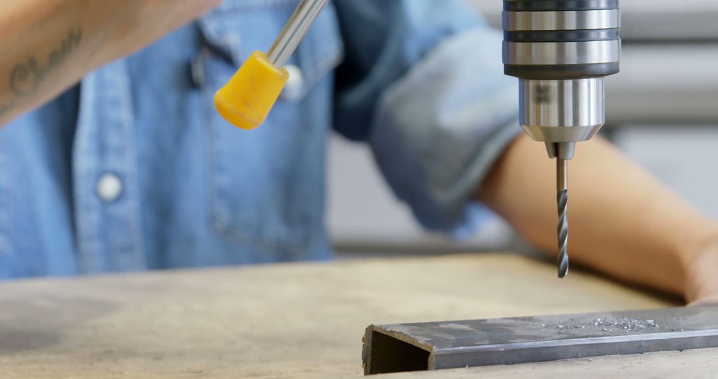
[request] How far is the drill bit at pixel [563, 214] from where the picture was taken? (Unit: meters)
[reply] The depth is 0.784 m.
